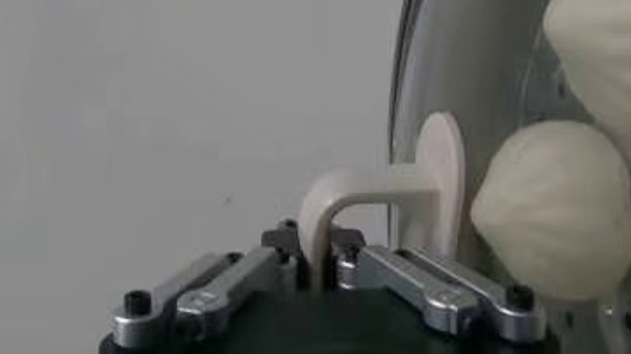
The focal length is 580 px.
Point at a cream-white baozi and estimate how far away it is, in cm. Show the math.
Location: (553, 205)
Edge pixels: (553, 121), (553, 297)
Size in the image = 297 - 121 = 176 px
Physical size ~ 7.2 cm
Distance = focal length * physical size / size in the image = 580 * 7.2 / 176 = 23.7 cm
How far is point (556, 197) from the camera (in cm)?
22.3
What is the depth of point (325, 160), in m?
0.511
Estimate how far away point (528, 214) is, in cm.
23.0
